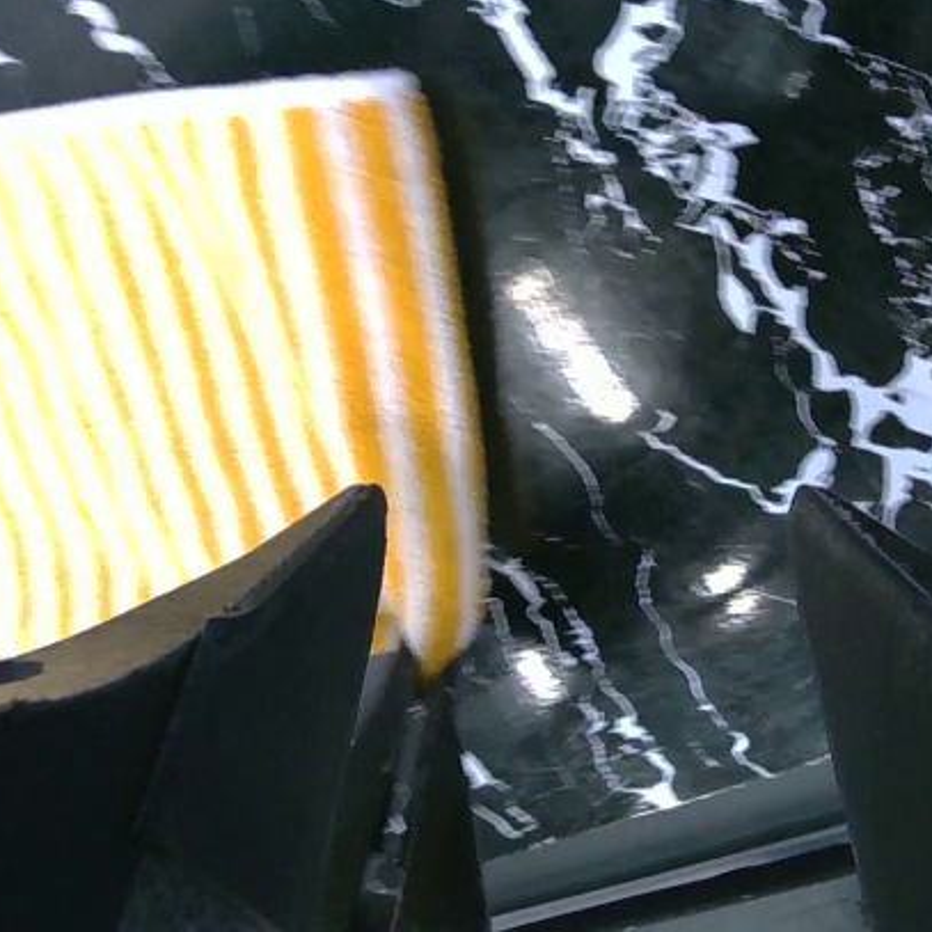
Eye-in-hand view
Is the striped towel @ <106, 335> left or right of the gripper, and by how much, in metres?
Maybe 0.144 m left.
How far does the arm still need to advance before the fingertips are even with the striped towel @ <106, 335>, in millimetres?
Roughly 103 mm.
